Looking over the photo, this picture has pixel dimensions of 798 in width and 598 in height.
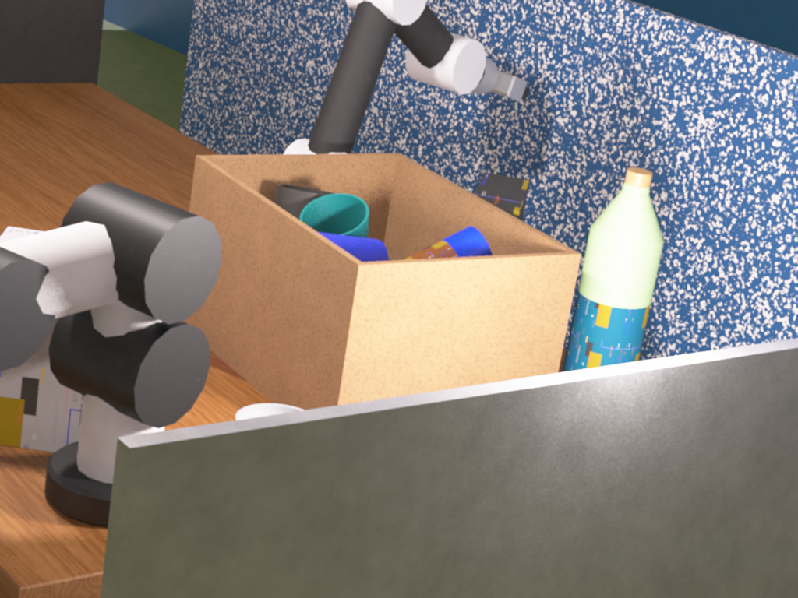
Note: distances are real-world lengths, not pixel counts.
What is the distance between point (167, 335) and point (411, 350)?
14.66 inches

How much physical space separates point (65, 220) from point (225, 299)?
0.492 metres

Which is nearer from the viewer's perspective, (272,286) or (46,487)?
(46,487)

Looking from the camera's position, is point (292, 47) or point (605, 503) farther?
point (292, 47)

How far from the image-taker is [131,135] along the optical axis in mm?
3050

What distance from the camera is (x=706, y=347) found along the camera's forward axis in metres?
2.453

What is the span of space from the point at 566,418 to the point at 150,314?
39.9cm

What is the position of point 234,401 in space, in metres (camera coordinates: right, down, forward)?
(-0.189, 0.118, 2.027)

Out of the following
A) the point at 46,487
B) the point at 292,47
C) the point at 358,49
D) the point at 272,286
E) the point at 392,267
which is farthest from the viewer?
the point at 292,47

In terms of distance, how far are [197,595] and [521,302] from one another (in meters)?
0.676

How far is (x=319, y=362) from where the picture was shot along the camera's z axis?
194.1 cm

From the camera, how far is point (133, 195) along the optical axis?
1660 mm

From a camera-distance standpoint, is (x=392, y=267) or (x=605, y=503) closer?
(x=605, y=503)

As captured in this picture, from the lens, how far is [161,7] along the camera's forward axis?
6.786 meters

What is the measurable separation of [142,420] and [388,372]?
36.2cm

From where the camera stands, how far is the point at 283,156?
7.310 ft

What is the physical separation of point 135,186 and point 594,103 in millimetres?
734

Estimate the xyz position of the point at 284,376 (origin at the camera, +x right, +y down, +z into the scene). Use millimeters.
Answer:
(-132, 89, 2012)

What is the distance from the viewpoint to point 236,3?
334.2cm

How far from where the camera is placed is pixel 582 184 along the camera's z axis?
2625 mm

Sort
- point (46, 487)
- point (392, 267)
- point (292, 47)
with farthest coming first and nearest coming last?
point (292, 47), point (392, 267), point (46, 487)

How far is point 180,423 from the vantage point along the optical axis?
194.5 cm

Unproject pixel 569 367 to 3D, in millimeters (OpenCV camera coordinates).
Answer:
(205, 82, 2119)
